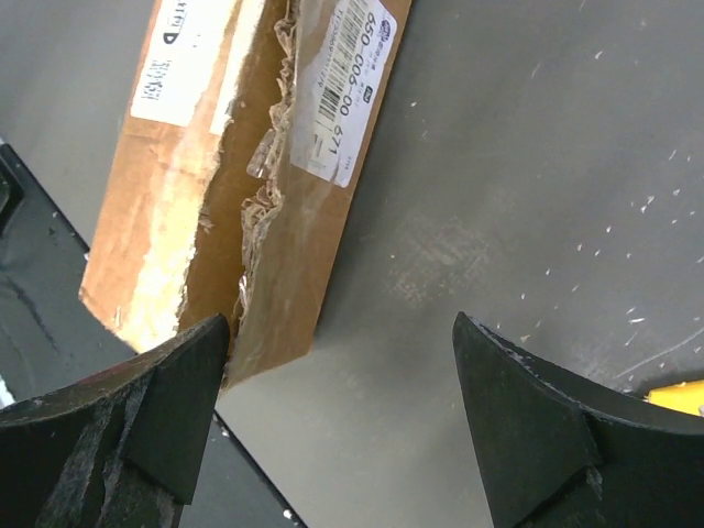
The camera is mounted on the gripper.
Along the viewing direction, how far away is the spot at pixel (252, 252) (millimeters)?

About 141 millimeters.

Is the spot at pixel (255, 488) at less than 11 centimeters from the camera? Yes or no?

No.

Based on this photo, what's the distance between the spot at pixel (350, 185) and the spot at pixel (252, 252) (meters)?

About 0.072 meters.

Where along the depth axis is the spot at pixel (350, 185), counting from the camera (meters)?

About 0.196 meters.

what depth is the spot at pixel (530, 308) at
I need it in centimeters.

About 18.3 centimeters.

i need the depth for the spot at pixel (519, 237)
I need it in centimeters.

About 18.5 centimeters.

